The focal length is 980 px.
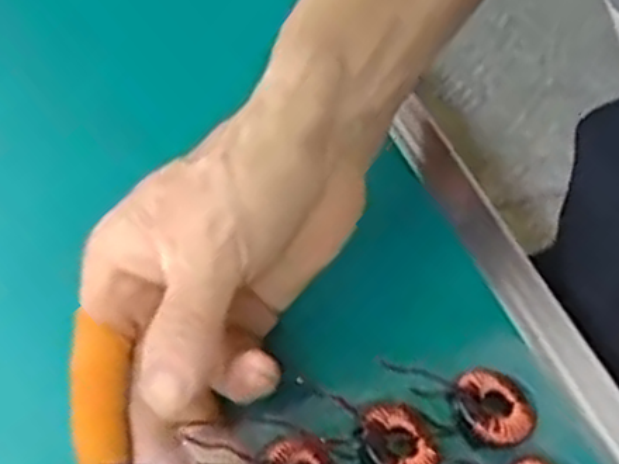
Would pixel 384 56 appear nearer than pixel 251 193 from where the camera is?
No

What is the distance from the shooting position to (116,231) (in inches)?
12.76

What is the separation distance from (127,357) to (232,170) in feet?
0.242

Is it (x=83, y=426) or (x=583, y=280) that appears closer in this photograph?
(x=83, y=426)

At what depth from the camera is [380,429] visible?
0.310 metres

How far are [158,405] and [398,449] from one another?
3.04 inches

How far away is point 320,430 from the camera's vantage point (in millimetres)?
310

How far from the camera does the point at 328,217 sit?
1.136 ft

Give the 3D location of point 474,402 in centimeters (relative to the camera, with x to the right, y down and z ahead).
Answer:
(5.3, 5.5, 32.0)

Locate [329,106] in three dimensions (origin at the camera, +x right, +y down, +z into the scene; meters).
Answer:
(0.007, -0.044, 0.348)

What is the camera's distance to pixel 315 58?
1.163ft

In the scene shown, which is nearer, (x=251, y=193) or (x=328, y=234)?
(x=251, y=193)

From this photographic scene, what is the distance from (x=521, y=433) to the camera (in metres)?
0.313

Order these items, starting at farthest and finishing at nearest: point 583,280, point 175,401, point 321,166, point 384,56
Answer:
point 583,280
point 384,56
point 321,166
point 175,401

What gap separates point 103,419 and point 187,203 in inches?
3.12

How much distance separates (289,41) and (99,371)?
0.139m

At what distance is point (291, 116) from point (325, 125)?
0.045 feet

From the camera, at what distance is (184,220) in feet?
1.023

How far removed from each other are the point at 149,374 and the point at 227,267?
4.2cm

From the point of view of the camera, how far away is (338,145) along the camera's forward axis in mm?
348

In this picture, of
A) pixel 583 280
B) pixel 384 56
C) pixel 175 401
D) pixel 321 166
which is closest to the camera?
pixel 175 401

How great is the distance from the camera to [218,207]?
12.24 inches

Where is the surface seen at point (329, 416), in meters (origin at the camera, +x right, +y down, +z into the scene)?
(0.006, 0.059, 0.313)
